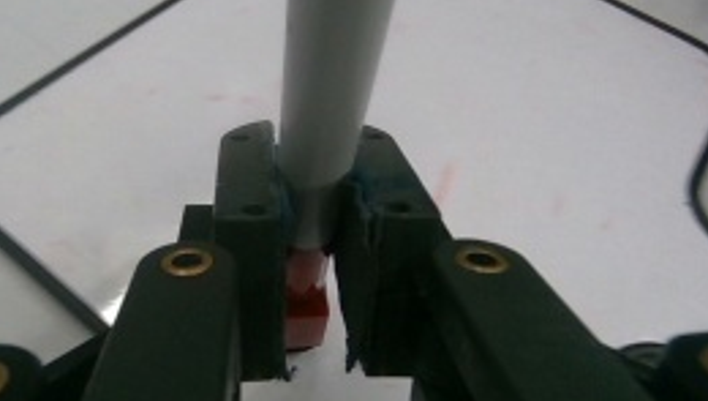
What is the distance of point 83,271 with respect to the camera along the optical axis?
0.419 ft

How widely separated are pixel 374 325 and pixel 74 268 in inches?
3.07

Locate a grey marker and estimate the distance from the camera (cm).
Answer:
(344,36), 7.6 cm

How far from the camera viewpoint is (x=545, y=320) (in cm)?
6.9

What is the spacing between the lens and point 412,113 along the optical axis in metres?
0.18

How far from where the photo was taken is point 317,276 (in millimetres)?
110

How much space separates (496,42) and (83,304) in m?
0.15

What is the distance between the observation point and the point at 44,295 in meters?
0.12

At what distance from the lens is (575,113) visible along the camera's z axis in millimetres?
193

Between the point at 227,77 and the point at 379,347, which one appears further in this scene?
the point at 227,77

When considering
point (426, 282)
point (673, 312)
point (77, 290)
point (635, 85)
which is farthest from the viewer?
point (635, 85)

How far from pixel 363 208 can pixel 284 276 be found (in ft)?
0.05

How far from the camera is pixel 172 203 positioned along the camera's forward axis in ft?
0.47

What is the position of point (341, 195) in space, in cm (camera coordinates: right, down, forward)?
(-0.2, -0.1, 10.0)

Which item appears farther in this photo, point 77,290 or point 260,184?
point 77,290

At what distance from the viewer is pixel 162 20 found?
181 mm

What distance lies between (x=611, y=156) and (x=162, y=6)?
0.14 metres

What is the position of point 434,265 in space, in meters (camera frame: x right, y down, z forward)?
(0.010, 0.009, 0.079)
